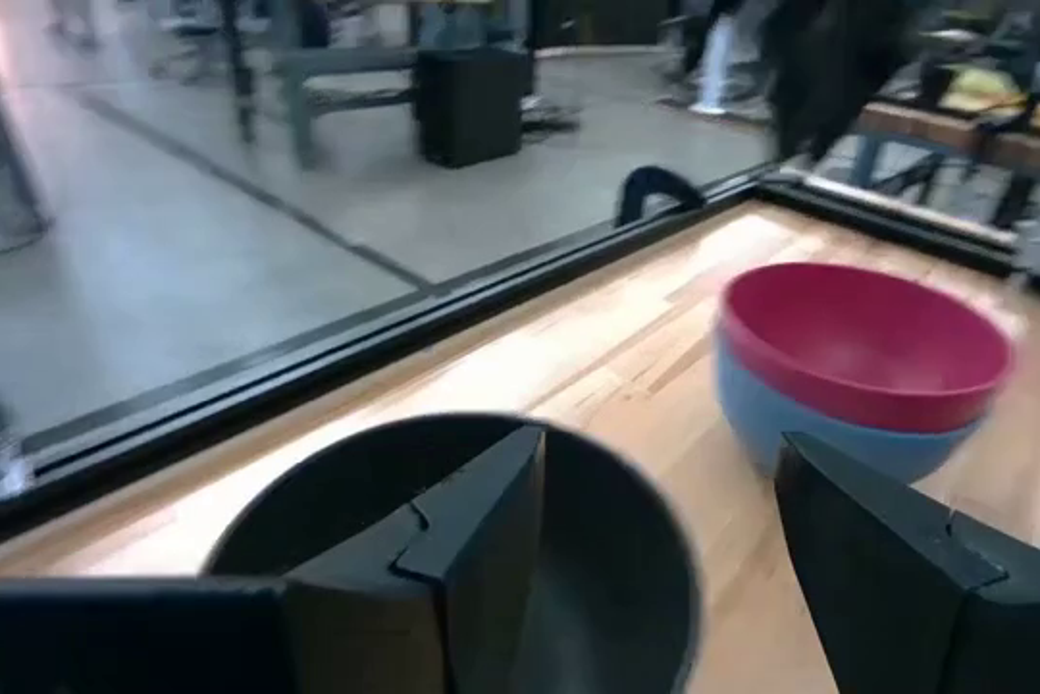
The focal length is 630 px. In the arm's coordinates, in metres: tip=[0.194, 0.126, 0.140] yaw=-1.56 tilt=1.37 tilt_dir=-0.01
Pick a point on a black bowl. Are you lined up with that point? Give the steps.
Black bowl: at (611, 490)
Spot straight below the gripper: below the picture
Gap right in the picture ≈ -0.001 m
Gap up in the picture ≈ 0.100 m
Picture right, in the arm's axes = (cos(yaw), sin(yaw)) = (cos(-1.56), sin(-1.56)) = (0.011, -1.000)
Picture up, in the arm's axes = (-sin(yaw), cos(yaw)) = (1.000, 0.011)
Move = gap right × picture right + gap up × picture up = -0.001 × (0.011, -1.000) + 0.100 × (1.000, 0.011) = (0.100, 0.002) m
New position = tip + move = (0.194, 0.126) + (0.100, 0.002) = (0.294, 0.128) m
Distance to move = √(0.100² + 0.002²) = 0.100 m
Lined up (within 0.02 m)? 0.100 ≥ 0.02, so no
